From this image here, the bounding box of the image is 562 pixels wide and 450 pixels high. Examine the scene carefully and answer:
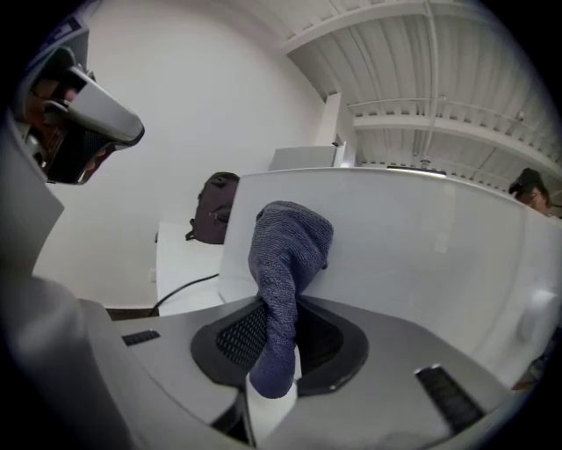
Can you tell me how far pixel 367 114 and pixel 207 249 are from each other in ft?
9.123

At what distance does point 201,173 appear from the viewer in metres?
0.759

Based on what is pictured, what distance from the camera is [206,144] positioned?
726 millimetres

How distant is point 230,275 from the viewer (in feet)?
0.721

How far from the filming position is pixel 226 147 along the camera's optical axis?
825mm

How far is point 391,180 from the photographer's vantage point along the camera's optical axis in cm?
7.1

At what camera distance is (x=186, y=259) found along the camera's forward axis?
369 millimetres

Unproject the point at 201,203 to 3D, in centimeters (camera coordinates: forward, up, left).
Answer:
(57.2, 10.5, 39.1)

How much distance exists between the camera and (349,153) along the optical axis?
1794mm

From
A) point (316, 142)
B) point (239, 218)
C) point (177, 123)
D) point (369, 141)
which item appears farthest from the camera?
point (369, 141)

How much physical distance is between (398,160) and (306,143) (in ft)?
8.761

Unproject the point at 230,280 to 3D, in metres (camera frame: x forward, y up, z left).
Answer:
(0.218, -0.099, 0.094)

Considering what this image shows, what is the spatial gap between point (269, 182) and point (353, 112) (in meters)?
2.631

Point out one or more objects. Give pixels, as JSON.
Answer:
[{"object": "cloth", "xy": [285, 264]}, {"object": "microwave wall", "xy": [421, 247]}]

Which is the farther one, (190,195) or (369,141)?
(369,141)

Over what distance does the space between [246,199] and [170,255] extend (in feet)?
1.228

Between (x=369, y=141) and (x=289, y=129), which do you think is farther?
(x=369, y=141)

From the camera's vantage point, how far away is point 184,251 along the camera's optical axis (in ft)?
1.370
